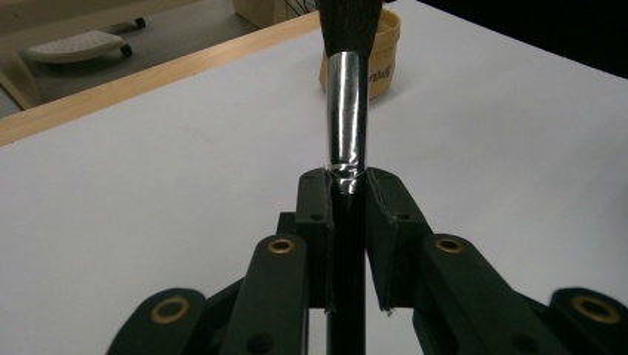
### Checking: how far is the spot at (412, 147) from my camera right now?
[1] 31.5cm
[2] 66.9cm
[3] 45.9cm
[1]

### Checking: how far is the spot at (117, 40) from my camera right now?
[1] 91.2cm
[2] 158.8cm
[2]

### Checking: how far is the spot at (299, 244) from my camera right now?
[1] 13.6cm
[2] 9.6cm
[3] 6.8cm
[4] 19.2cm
[3]

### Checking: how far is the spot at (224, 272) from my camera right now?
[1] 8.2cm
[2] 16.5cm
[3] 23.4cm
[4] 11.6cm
[3]

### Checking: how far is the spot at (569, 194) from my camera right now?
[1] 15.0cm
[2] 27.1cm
[2]

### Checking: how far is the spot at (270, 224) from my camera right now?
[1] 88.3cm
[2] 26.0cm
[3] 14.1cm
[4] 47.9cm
[2]

